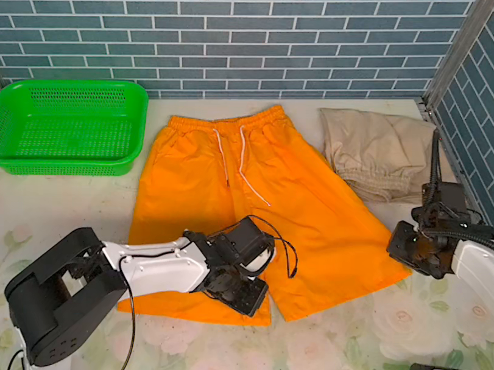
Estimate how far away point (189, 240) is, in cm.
65.6
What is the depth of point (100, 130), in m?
1.180
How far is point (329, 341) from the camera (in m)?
0.837
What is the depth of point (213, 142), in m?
1.127
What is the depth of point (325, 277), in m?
0.910
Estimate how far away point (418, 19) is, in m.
1.089
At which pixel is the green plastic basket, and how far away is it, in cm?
(41, 128), 118.2 cm
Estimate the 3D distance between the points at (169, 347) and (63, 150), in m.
0.551
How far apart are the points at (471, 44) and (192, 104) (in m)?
0.723
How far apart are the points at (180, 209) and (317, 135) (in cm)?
41.6
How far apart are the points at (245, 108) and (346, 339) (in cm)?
63.6
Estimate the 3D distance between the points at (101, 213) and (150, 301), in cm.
24.5
